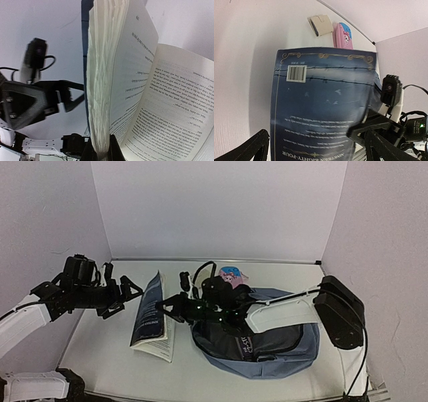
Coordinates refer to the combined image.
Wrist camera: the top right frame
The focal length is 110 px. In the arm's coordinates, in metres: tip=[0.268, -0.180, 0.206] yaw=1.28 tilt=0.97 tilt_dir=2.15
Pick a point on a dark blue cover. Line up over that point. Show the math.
Dark blue cover: pixel (321, 107)
Going straight down, the gripper lands at: (283, 124)
Offset right in the image ≈ 0.028 m
Offset up in the image ≈ 0.026 m
Image right, in the arm's axes = (cos(yaw), sin(yaw)) = (cos(1.28), sin(1.28)) = (0.287, 0.958)
Image up, in the arm's axes = (-sin(yaw), cos(yaw)) = (-0.958, 0.287)
Move = offset right × image right + offset up × image up = 0.028 × (0.287, 0.958) + 0.026 × (-0.958, 0.287) = (-0.017, 0.034) m
Target = tip + move = (0.268, -0.180) + (-0.017, 0.034) = (0.251, -0.146) m
Length of the move = √((-0.017)² + 0.034²) = 0.038 m
Lined up before the move (within 0.02 m)? 0.038 ≥ 0.02, so no
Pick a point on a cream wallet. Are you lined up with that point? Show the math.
Cream wallet: pixel (320, 25)
Going straight down, the gripper lands at: (283, 124)
Offset right in the image ≈ 0.169 m
Offset up in the image ≈ 0.315 m
Image right, in the arm's axes = (cos(yaw), sin(yaw)) = (cos(1.28), sin(1.28)) = (0.287, 0.958)
Image up, in the arm's axes = (-sin(yaw), cos(yaw)) = (-0.958, 0.287)
Move = offset right × image right + offset up × image up = 0.169 × (0.287, 0.958) + 0.315 × (-0.958, 0.287) = (-0.253, 0.252) m
Target = tip + move = (0.268, -0.180) + (-0.253, 0.252) = (0.015, 0.072) m
Length of the move = √((-0.253)² + 0.252²) = 0.357 m
Lined up (within 0.02 m)? 0.357 ≥ 0.02, so no
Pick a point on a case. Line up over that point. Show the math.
Case: pixel (343, 35)
Going straight down, the gripper lands at: (283, 124)
Offset right in the image ≈ 0.276 m
Offset up in the image ≈ 0.310 m
Image right, in the arm's axes = (cos(yaw), sin(yaw)) = (cos(1.28), sin(1.28)) = (0.287, 0.958)
Image up, in the arm's axes = (-sin(yaw), cos(yaw)) = (-0.958, 0.287)
Move = offset right × image right + offset up × image up = 0.276 × (0.287, 0.958) + 0.310 × (-0.958, 0.287) = (-0.218, 0.353) m
Target = tip + move = (0.268, -0.180) + (-0.218, 0.353) = (0.050, 0.173) m
Length of the move = √((-0.218)² + 0.353²) = 0.415 m
Lined up before the move (within 0.02 m)? 0.415 ≥ 0.02, so no
